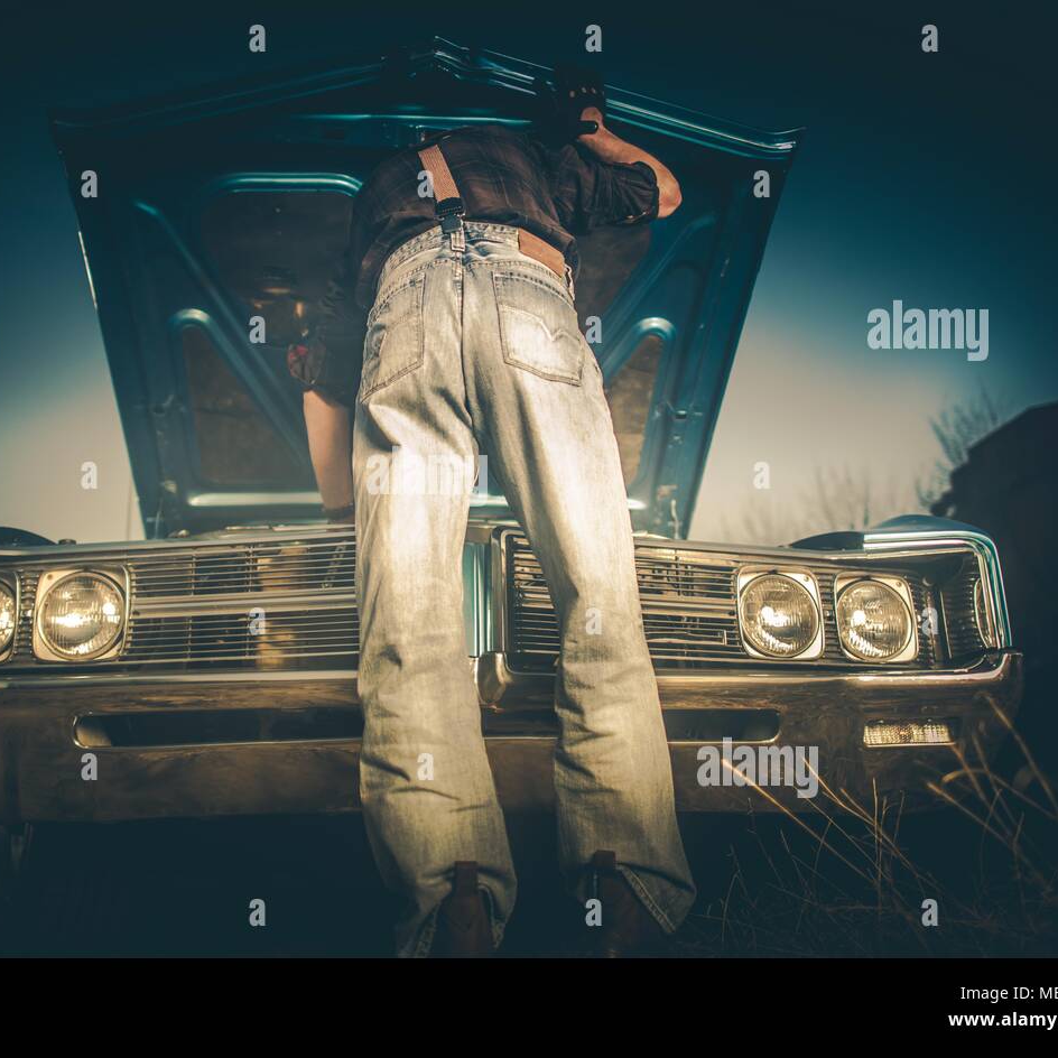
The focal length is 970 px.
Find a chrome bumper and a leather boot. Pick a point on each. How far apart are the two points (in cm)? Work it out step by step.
Chrome bumper: pixel (330, 766), depth ≈ 154.9 cm
Leather boot: pixel (621, 916), depth ≈ 133.3 cm
Gap in the image plane ≈ 44.9 cm
Depth gap = 154.9 - 133.3 = 21.6 cm
Distance = √(gap in the image plane² + depth gap²) = √(44.9² + 21.6²) = 49.8 cm
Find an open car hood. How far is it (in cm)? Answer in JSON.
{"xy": [279, 231], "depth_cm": 223.8}
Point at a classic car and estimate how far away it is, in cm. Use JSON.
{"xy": [260, 547], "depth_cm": 173.2}
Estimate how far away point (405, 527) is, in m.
1.410
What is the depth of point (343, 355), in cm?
193.6
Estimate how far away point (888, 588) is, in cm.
183.8
